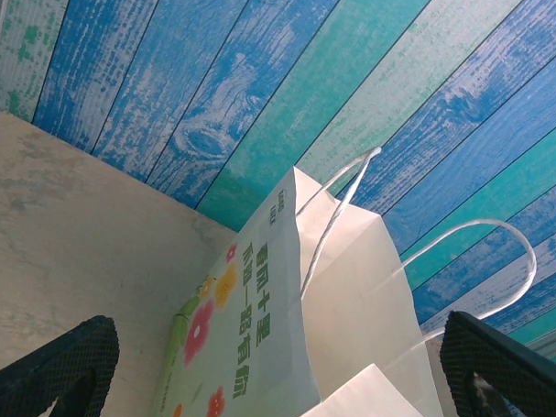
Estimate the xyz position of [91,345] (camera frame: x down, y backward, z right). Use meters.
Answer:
(0.032, -0.083, -0.044)

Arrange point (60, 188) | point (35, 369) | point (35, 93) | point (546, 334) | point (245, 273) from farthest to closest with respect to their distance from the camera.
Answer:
point (546, 334)
point (35, 93)
point (60, 188)
point (245, 273)
point (35, 369)

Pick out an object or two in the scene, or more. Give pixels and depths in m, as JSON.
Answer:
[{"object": "bag", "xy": [258, 347], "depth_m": 0.235}]

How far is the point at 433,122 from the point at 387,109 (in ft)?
0.248

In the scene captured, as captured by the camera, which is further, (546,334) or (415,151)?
(546,334)

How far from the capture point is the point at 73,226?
45.9 cm

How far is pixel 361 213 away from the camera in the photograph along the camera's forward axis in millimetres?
350

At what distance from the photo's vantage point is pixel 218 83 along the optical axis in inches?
20.38

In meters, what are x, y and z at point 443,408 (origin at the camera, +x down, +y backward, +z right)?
(0.369, -0.653, 0.306)

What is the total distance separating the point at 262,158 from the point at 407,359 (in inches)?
15.85

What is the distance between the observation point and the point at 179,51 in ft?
1.618

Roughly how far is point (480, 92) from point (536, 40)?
0.087 m

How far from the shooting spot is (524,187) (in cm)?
60.5

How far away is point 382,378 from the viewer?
0.205 m

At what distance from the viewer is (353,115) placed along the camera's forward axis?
542 mm

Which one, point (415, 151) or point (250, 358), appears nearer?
point (250, 358)

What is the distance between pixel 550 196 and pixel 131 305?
68.8 cm

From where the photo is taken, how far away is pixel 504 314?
0.791 m
